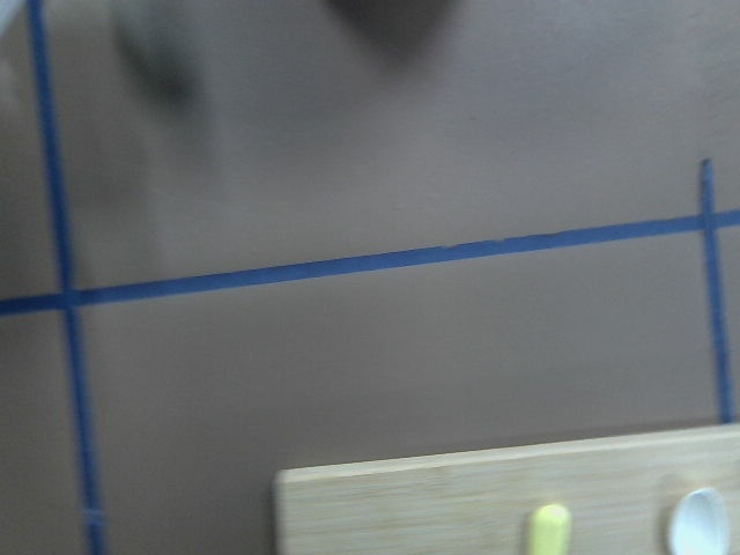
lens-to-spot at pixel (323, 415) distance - 335 mm
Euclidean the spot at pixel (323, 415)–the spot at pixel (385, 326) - 68 mm
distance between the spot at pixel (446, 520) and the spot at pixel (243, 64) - 304 mm
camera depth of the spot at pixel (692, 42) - 340 mm
